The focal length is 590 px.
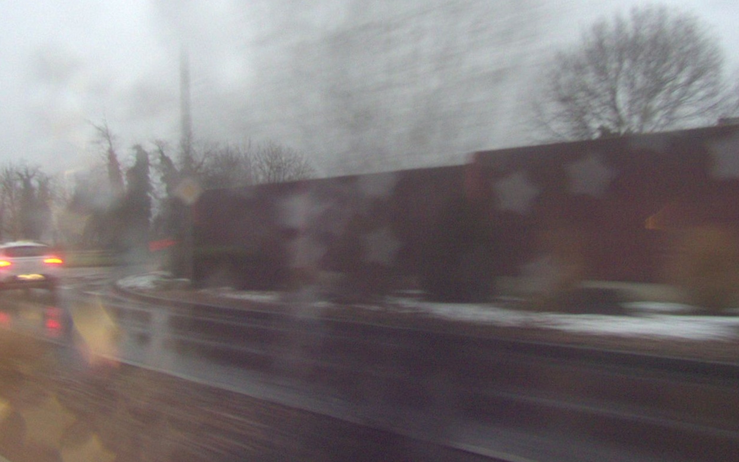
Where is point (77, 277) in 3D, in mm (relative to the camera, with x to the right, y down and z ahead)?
(-7934, 1211, 15746)

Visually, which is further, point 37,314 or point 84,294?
point 84,294

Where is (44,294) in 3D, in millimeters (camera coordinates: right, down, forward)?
(-8613, 1643, 15348)

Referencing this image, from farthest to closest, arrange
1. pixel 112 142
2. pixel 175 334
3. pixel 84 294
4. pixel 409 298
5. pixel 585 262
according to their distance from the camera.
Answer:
pixel 112 142
pixel 175 334
pixel 84 294
pixel 409 298
pixel 585 262

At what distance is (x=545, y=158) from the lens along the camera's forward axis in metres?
2.56

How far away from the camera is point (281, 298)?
12.6 m

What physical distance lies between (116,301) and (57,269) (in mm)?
2329

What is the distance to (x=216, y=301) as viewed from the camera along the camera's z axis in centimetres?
1311

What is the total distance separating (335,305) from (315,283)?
4.46ft

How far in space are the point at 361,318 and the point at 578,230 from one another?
7864 millimetres

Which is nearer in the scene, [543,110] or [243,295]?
[543,110]

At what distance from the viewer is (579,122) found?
241cm

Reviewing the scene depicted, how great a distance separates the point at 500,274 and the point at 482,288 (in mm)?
462

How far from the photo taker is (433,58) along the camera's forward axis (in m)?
2.54

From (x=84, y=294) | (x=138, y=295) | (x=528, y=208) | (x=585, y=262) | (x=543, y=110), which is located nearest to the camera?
(x=528, y=208)

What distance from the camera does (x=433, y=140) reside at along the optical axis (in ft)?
7.67

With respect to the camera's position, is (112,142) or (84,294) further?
(112,142)

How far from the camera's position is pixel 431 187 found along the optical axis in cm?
252

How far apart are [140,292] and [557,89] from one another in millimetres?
16166

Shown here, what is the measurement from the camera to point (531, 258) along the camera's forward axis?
2.72 metres

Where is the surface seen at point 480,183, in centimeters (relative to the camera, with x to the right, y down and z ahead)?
(45, -19, 244)

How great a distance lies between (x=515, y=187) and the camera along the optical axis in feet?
8.25

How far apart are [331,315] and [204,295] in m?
5.28
